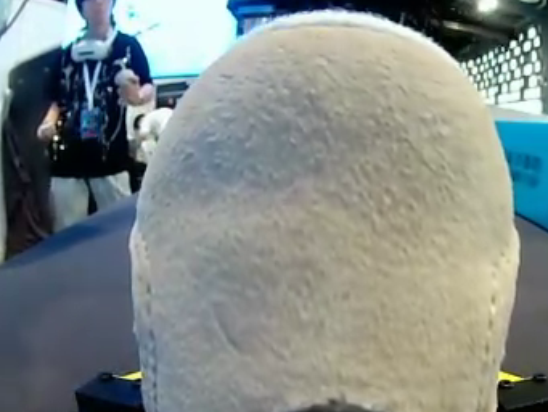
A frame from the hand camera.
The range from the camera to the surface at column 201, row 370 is 4.7cm.
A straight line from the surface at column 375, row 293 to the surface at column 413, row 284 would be 0.6cm long.
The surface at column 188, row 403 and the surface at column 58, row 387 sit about 13.6cm from each other.
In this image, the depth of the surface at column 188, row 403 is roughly 4.7cm.
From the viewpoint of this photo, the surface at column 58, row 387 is 12.6cm away.
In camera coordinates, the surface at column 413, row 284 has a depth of 4.4cm.
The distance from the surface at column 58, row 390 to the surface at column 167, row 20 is 200.2cm.
